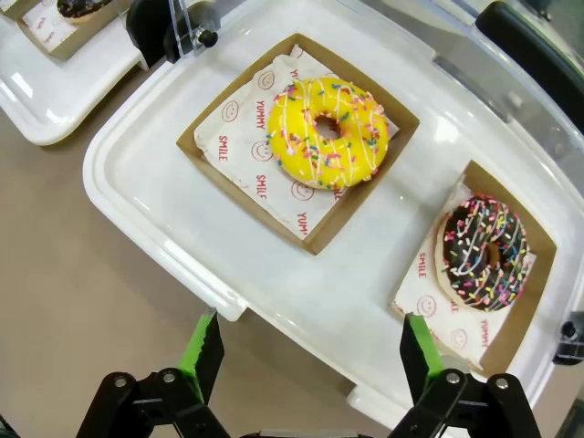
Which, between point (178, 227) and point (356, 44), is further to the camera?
point (356, 44)

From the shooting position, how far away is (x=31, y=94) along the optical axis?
242 millimetres

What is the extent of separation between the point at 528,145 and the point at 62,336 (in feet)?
1.591

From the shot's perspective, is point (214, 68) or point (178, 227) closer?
point (178, 227)

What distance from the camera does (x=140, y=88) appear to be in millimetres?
236

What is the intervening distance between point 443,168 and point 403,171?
42mm

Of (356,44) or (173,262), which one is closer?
(173,262)

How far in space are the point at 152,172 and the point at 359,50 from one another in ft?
0.724

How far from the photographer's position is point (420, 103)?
282 mm

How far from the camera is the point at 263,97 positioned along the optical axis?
0.264m

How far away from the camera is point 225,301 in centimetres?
21.9

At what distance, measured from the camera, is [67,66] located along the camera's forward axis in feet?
0.820

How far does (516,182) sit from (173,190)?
325 mm

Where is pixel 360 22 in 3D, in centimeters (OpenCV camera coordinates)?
(6.9, -20.7, 28.5)

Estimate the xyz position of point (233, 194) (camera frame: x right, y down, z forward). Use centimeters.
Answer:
(-4.5, -2.4, 24.3)

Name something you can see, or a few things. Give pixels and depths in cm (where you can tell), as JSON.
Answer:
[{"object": "chocolate sprinkled donut", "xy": [484, 251], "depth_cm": 22.5}, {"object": "yellow sprinkled donut", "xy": [328, 132]}]

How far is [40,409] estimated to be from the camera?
206 mm

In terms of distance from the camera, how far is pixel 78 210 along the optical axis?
241mm
